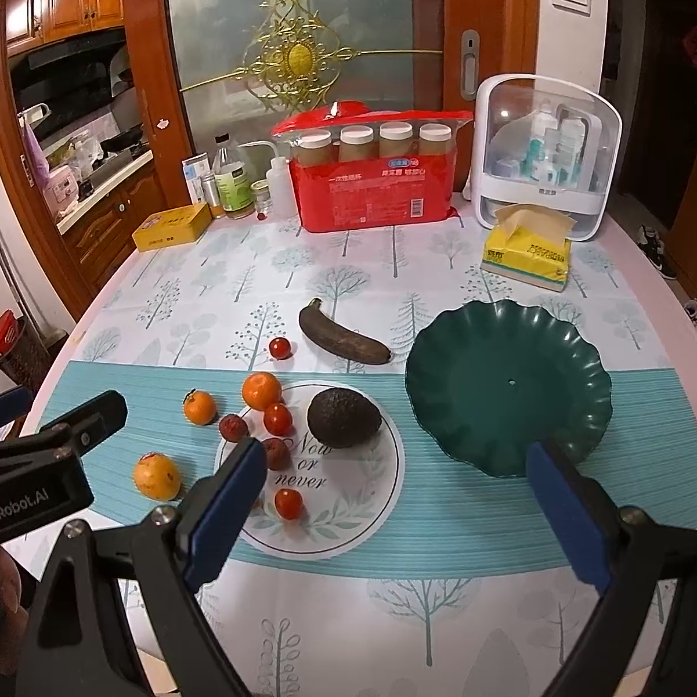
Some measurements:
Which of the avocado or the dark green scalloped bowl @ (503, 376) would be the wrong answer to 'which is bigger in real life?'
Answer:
the avocado
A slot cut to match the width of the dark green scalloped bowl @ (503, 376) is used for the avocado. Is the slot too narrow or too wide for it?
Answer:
too wide
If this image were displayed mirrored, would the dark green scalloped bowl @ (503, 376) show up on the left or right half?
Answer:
left
